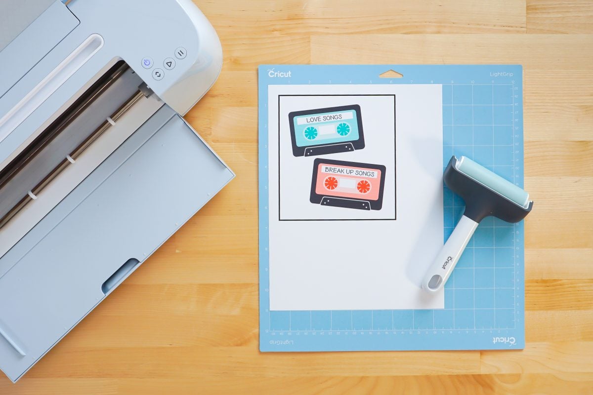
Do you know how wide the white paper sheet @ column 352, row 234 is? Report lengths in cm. 21.8 cm
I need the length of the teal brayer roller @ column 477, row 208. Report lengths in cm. 16.0 cm
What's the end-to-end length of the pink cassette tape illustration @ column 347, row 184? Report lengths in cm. 8.9 cm
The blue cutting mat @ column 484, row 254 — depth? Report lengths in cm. 64.2 cm
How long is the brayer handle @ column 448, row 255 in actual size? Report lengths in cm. 10.0 cm
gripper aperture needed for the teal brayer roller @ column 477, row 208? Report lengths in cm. 9.8 cm
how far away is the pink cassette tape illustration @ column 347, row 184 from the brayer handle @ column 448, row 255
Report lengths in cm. 14.9 cm
